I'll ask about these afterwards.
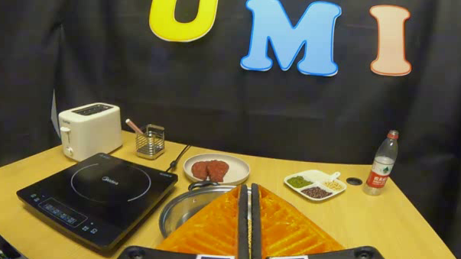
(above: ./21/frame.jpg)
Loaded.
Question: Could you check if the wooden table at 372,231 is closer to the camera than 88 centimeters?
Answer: Yes.

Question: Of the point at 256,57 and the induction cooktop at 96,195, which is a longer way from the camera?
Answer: The point at 256,57.

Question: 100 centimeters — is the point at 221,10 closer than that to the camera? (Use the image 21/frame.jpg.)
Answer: Yes.

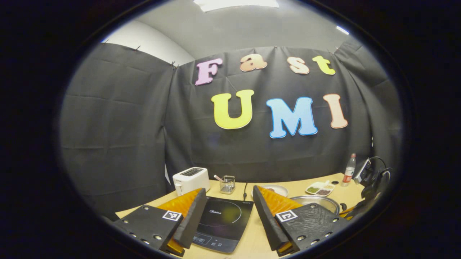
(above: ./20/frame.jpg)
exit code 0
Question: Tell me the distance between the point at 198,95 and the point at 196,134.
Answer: Roughly 42.1 centimeters.

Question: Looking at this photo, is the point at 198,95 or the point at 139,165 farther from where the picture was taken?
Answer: The point at 198,95.

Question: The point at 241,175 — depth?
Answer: Roughly 84.3 centimeters.

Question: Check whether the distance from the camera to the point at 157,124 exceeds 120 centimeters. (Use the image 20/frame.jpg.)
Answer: No.

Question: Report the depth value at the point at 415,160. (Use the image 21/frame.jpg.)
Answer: Roughly 79.0 centimeters.

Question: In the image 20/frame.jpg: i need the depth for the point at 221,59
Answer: Roughly 96.8 centimeters.

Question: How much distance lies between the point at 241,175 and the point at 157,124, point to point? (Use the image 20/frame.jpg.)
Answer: Roughly 92.7 centimeters.

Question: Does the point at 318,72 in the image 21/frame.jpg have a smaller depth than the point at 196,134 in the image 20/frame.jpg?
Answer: Yes.

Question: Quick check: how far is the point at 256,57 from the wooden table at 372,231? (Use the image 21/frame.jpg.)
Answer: Roughly 73.8 centimeters.

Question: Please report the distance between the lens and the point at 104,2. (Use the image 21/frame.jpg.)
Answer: Roughly 87.6 centimeters.

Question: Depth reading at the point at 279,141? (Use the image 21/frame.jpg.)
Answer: Roughly 93.2 centimeters.

